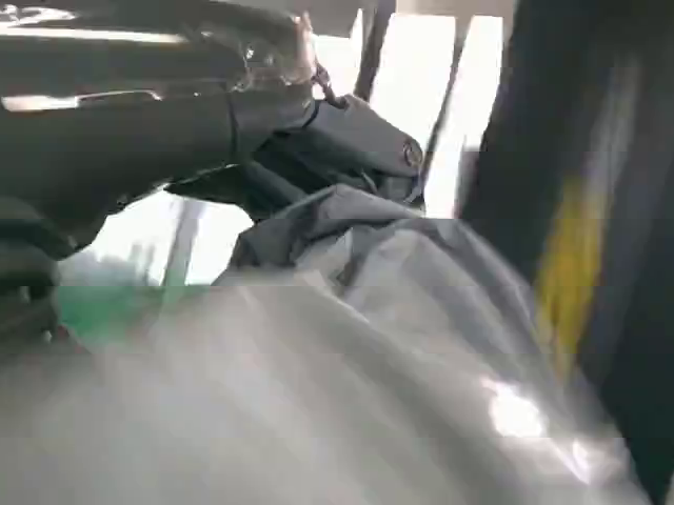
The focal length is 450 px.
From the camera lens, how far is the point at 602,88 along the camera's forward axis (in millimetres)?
230

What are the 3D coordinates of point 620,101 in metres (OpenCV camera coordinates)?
(0.152, -0.081, 0.226)

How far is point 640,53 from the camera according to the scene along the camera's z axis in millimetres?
221

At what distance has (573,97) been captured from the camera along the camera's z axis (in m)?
0.236

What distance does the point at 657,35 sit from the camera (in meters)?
0.217

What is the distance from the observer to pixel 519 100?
25.0 centimetres

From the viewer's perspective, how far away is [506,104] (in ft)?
0.833

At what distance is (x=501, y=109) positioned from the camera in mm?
255

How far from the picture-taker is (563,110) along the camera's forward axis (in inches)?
9.38

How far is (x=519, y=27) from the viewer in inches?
9.95

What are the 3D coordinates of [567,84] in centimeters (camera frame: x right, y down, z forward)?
(12.8, -9.3, 23.8)
